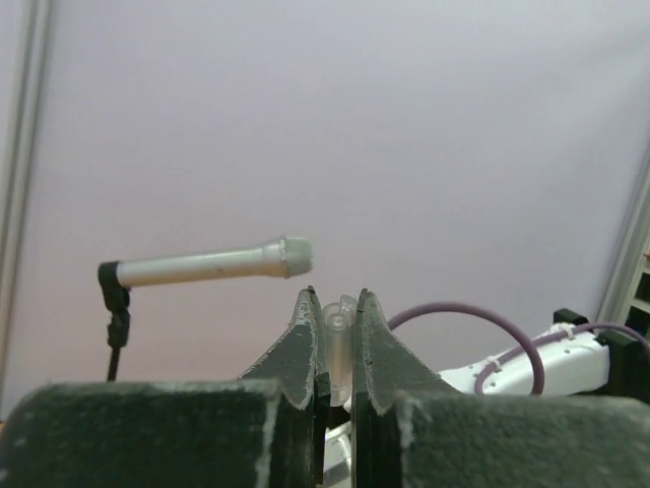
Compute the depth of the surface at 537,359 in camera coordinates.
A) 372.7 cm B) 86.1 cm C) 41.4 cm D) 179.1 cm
C
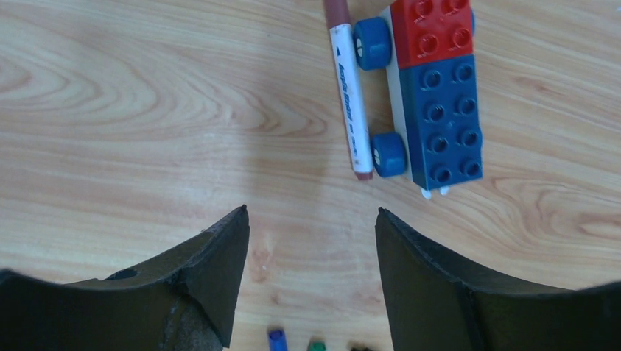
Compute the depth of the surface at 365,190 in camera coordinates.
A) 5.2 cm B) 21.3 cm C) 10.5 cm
B
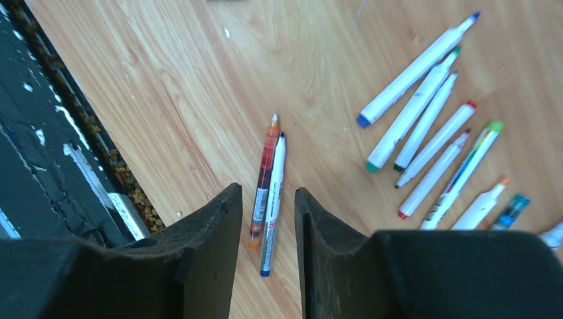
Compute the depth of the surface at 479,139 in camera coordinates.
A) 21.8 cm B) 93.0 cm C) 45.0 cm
A
